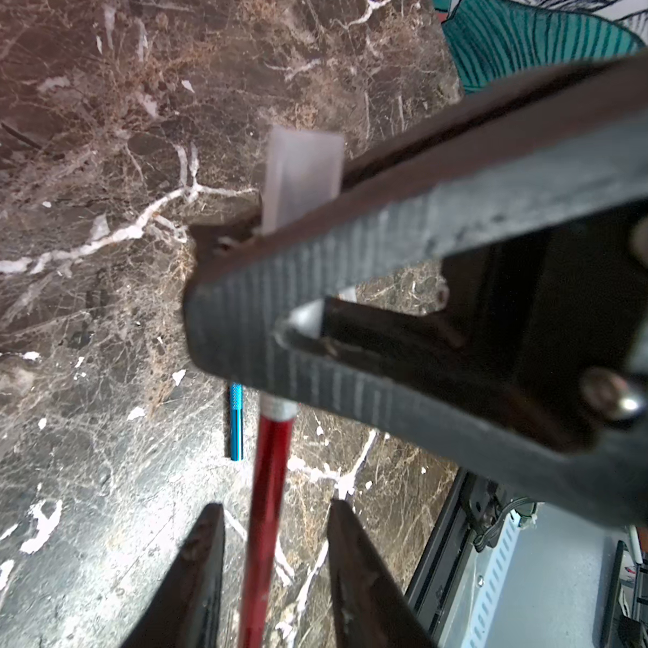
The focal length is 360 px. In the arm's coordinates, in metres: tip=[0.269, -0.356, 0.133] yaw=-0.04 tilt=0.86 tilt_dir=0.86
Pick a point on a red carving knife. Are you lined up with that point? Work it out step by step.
Red carving knife: at (268, 477)
Going straight down, the gripper lands at: (141, 451)
Gap right in the image ~ -0.013 m (measured in the arm's xy plane; from this camera angle, the point appears right of the landing spot)
Gap up in the image ~ 0.015 m (measured in the arm's xy plane; from this camera angle, the point appears below the landing spot)
Image right, in the arm's axes = (cos(yaw), sin(yaw)) = (cos(-0.04), sin(-0.04)) = (0.999, -0.040)
Image up, in the arm's axes = (-sin(yaw), cos(yaw)) = (0.040, 0.999)
Move = gap right * image right + gap up * image up = -0.013 * (0.999, -0.040) + 0.015 * (0.040, 0.999) = (-0.012, 0.016) m
Target = tip + move = (0.269, -0.356) + (-0.012, 0.016) = (0.257, -0.340) m
Length of the move = sqrt((-0.012)**2 + 0.016**2) = 0.02000 m
Lined up (within 0.02 m)? 0.02000 >= 0.02, so no
